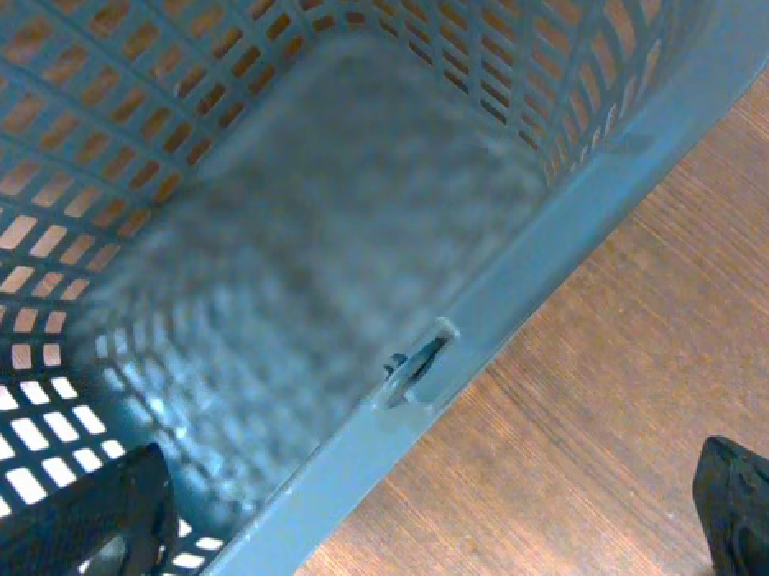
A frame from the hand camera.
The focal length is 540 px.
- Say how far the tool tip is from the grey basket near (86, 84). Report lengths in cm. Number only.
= 32.8
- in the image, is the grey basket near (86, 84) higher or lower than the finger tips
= higher
